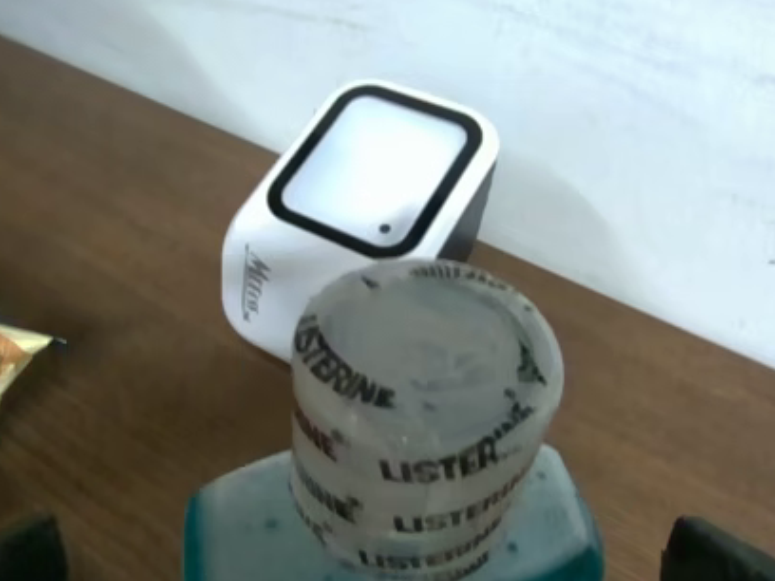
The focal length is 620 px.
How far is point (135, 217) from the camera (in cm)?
36.6
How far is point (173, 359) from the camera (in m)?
0.293
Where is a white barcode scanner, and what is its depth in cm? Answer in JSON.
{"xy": [369, 196], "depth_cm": 26.8}
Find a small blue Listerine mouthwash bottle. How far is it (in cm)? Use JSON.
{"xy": [394, 547], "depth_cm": 7.8}
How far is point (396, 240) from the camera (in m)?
0.255
